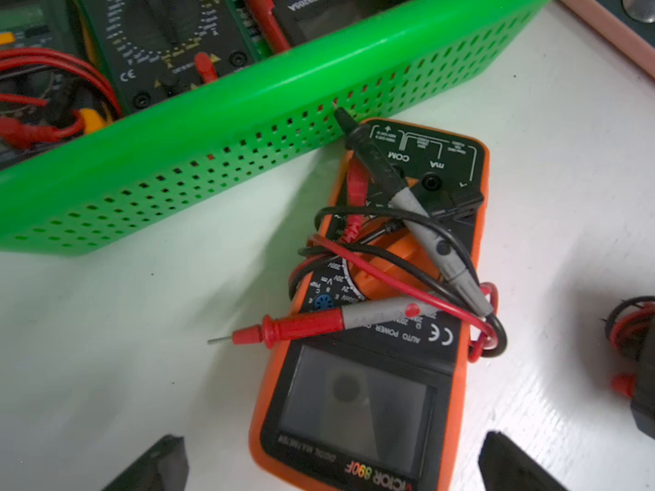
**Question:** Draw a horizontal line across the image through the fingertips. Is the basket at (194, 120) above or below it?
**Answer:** Above.

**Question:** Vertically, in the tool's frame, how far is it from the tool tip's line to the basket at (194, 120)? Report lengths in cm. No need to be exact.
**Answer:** up by 8

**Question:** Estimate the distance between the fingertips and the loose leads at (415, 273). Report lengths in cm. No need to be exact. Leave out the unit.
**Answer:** 6

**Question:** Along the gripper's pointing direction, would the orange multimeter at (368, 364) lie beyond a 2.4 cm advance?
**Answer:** Yes.

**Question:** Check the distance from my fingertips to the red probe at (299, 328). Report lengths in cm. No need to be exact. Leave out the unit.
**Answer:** 4

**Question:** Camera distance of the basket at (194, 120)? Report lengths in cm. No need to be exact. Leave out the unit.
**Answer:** 9

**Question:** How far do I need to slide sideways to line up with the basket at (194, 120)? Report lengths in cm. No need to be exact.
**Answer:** left by 4

